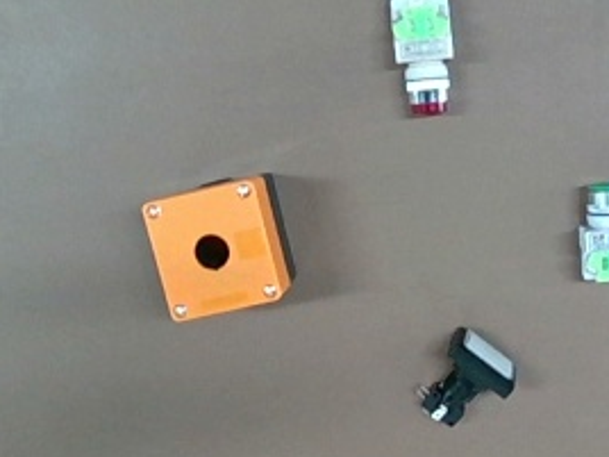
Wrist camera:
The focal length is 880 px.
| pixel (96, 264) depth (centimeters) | 63 |
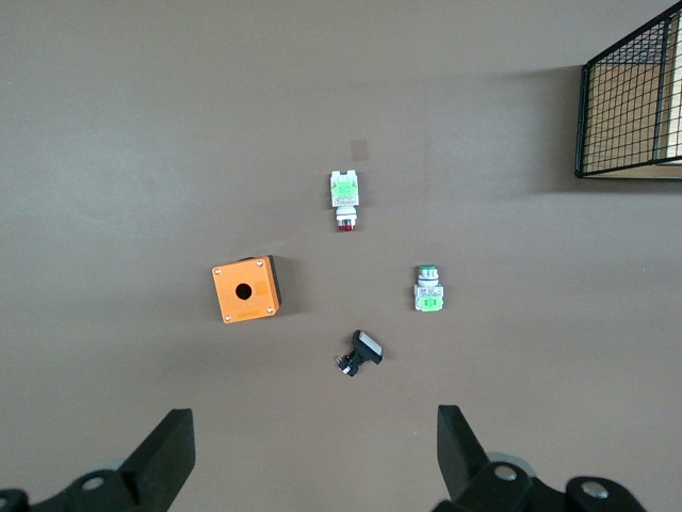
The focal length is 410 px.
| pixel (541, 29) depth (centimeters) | 57 |
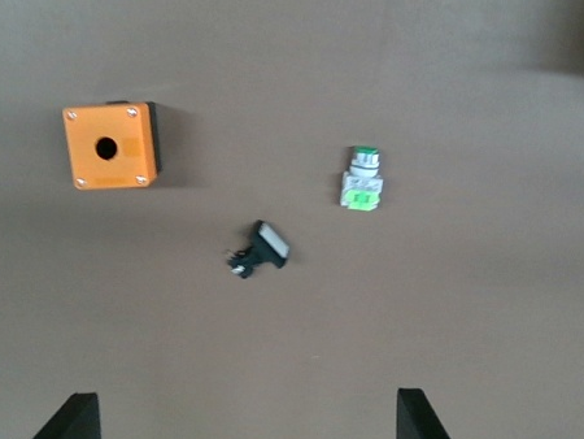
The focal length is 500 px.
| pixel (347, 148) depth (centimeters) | 54 |
